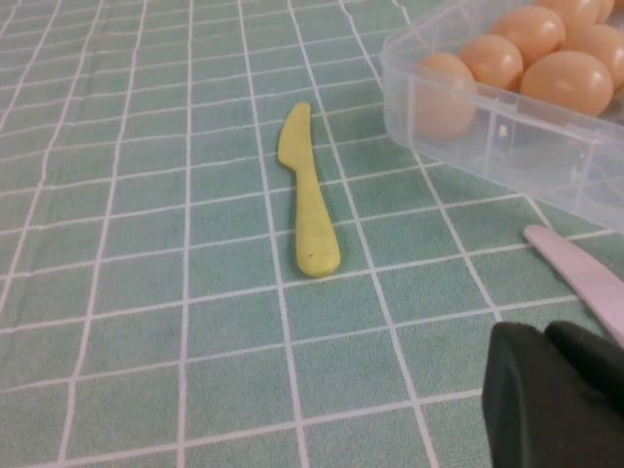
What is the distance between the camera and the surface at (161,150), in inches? 15.6
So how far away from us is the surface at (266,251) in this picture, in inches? 12.2
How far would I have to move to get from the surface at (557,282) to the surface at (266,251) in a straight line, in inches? 5.6
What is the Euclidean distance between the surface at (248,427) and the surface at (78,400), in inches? 3.0
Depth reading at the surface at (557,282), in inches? 10.8
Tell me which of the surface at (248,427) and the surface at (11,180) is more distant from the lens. surface at (11,180)
